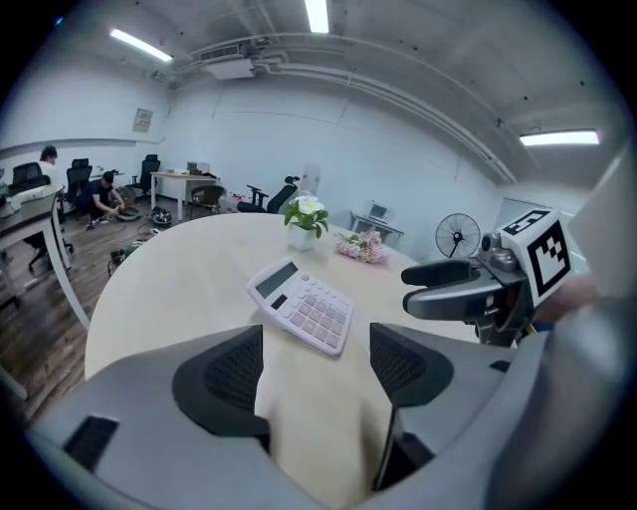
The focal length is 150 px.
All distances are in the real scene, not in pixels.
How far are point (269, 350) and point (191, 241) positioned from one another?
331 mm

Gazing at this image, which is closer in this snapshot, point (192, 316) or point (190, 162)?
point (192, 316)

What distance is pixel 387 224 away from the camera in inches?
93.70

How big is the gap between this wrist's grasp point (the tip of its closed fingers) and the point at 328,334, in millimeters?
96

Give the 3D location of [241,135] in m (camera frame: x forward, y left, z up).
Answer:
(2.356, 1.535, 2.364)

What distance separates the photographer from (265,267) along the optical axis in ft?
1.030

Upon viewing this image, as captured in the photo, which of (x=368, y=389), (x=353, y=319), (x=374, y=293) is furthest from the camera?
(x=374, y=293)

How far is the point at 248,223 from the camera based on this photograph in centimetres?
51.9

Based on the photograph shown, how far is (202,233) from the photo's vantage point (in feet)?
1.186

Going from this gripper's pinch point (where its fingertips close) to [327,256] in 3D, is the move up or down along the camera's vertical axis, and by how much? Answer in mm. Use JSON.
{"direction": "up", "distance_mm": 46}

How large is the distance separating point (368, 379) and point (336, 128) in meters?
3.182

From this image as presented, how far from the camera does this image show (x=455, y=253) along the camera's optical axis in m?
2.229

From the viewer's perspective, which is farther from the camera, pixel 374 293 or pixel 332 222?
pixel 332 222

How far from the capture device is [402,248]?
2.917m

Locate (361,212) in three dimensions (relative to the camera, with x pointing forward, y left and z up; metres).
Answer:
(2.511, -0.756, 0.723)

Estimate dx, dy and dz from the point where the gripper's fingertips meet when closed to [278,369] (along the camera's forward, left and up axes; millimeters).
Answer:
(34, 53, -77)

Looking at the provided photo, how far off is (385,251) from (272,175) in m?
2.826

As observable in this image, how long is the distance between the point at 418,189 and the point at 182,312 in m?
3.406

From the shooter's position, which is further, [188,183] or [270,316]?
[188,183]

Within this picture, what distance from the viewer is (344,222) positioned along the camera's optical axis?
283.5 centimetres

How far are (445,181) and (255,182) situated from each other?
3.819m

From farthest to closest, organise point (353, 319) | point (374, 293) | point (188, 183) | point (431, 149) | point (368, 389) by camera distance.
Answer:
point (188, 183) → point (431, 149) → point (374, 293) → point (353, 319) → point (368, 389)

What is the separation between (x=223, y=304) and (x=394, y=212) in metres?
2.664

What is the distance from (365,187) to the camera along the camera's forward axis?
257.2cm

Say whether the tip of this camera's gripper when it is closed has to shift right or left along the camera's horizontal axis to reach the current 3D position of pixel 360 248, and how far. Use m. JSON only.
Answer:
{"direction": "right", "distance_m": 0.132}

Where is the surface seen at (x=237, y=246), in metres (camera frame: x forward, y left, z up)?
(0.356, 0.206, 0.019)

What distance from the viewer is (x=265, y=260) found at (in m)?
0.338
